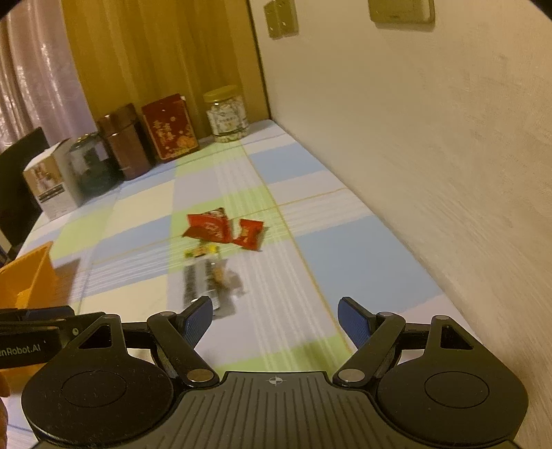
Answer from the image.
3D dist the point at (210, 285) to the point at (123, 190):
474 millimetres.
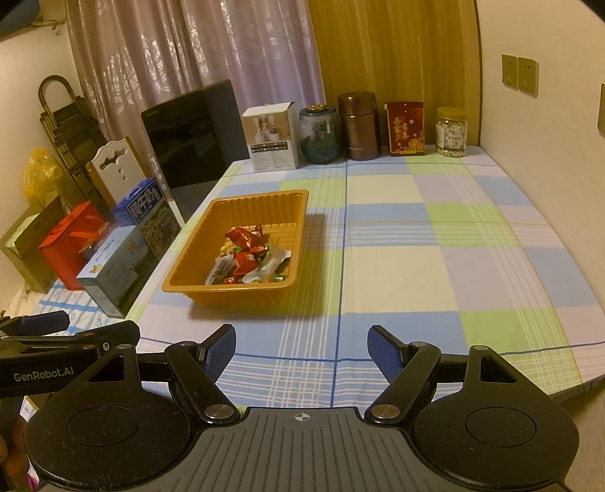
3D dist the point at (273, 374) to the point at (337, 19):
878 millimetres.
